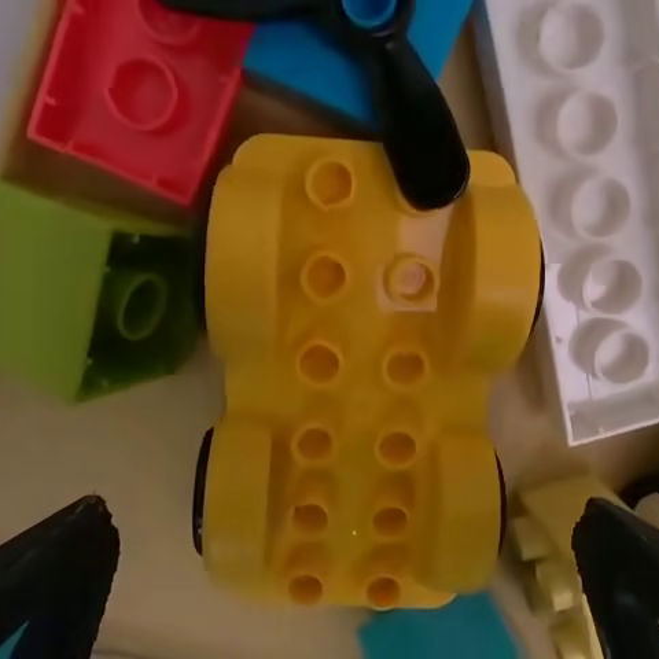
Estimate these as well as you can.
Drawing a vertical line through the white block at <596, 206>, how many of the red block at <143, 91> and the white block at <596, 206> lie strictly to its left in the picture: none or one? One
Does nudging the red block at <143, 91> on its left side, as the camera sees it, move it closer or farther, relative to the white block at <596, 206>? Closer
